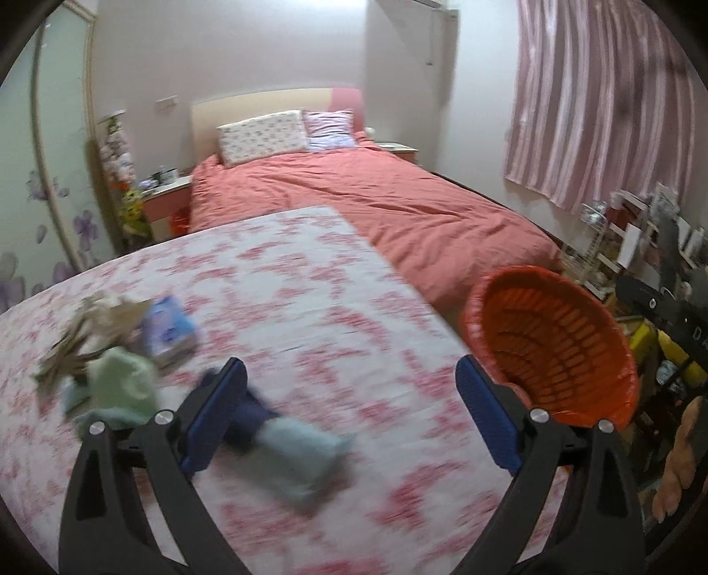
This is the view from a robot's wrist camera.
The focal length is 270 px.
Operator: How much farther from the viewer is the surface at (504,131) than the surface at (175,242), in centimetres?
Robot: 168.1 centimeters
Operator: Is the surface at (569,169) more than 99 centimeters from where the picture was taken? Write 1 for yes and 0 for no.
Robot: 1
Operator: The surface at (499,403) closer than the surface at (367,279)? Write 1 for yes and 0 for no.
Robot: 1
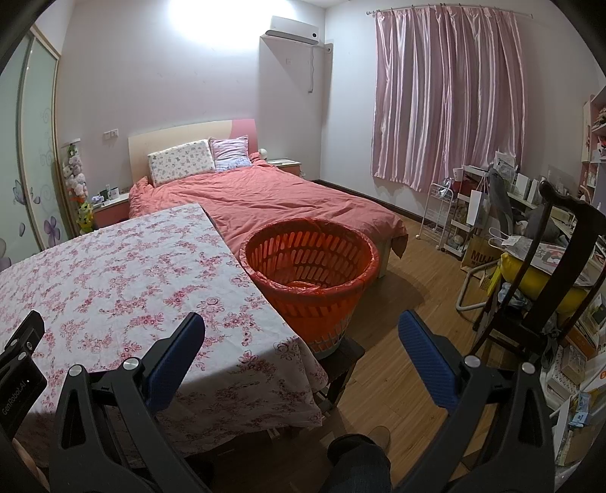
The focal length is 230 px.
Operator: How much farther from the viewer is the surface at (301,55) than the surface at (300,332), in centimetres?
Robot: 206.1 centimeters
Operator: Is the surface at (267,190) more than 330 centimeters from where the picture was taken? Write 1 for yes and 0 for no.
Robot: 0
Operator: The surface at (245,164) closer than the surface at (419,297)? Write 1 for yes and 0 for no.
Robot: 0
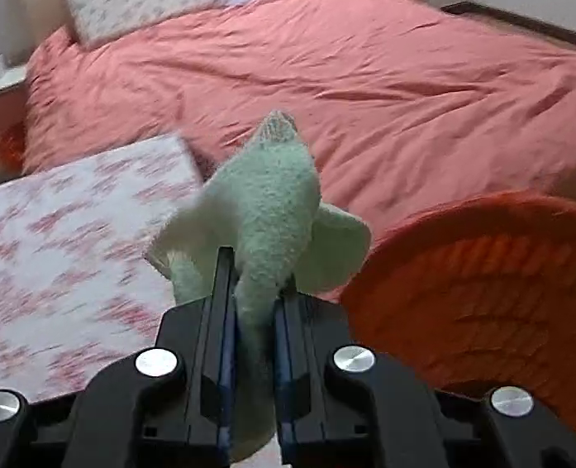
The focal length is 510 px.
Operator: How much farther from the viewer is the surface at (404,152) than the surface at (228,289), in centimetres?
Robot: 82.7 centimeters
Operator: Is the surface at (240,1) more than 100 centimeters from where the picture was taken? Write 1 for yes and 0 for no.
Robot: 1
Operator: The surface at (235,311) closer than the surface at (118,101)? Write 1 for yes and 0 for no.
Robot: 1
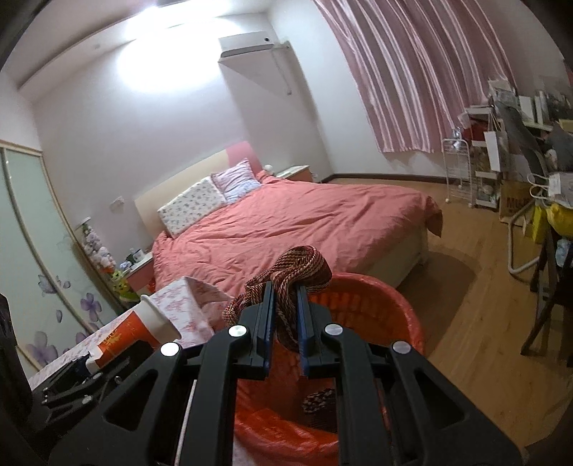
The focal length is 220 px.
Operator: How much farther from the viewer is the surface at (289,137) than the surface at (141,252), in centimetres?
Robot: 82.2 centimeters
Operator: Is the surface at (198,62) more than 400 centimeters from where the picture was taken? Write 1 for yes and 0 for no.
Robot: 0
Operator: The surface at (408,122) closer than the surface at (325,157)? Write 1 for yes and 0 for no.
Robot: 1
